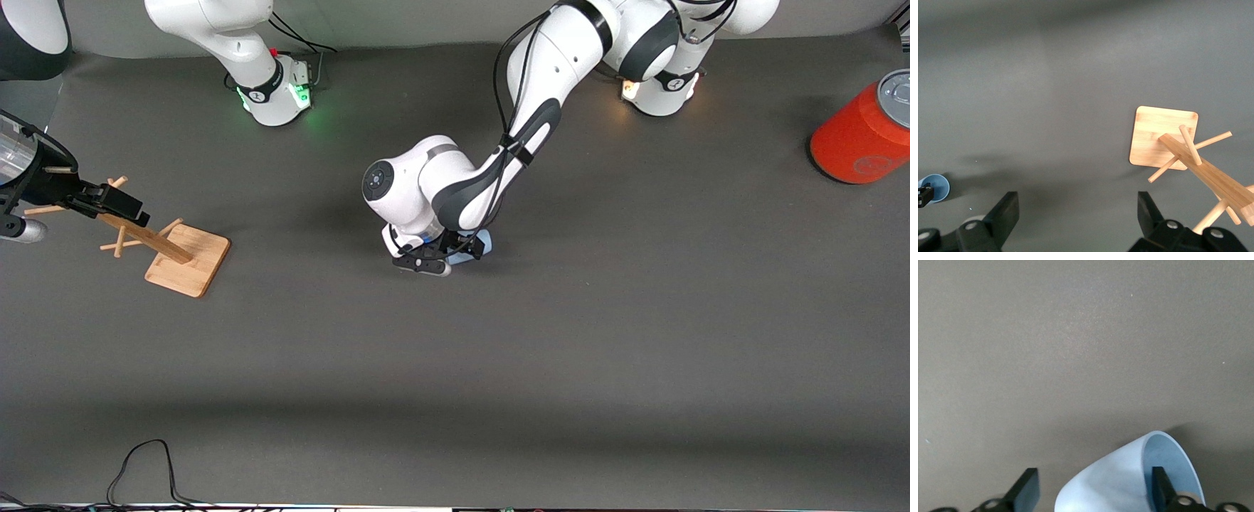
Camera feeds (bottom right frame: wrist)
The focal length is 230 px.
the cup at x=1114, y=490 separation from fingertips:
2.6 cm
